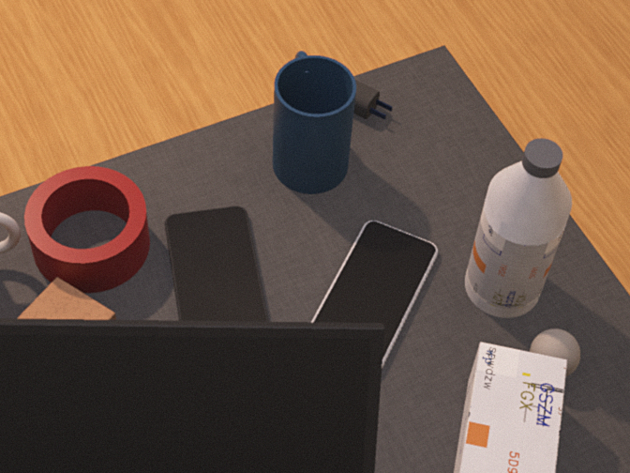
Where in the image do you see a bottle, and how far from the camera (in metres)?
[518, 232], 0.969 metres

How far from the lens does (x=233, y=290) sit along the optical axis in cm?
106.8

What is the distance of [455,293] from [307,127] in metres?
0.199

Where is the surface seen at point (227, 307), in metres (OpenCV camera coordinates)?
(-0.077, 0.062, 1.058)

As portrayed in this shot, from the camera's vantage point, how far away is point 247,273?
42.49 inches

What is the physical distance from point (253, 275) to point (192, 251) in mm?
61

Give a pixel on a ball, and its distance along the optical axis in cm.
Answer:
[558,347], 100.9 cm

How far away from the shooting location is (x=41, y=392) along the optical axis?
2.812ft

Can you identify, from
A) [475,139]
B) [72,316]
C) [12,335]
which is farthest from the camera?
[475,139]

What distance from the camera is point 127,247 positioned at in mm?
1043

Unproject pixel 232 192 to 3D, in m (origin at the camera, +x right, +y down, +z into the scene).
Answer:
(-0.077, -0.041, 1.140)

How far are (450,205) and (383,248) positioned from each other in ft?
0.288

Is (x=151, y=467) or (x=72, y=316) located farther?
(x=72, y=316)

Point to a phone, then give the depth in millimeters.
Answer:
(379,281), 1080 millimeters

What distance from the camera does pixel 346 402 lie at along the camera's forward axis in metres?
0.868

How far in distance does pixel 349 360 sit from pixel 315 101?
0.360 m

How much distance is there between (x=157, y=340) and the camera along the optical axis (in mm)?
840

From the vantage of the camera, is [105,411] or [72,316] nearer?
[105,411]

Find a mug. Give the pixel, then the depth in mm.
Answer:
(311,137), 1075 mm

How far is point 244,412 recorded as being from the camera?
87.0 cm

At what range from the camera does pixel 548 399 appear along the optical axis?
95.2cm
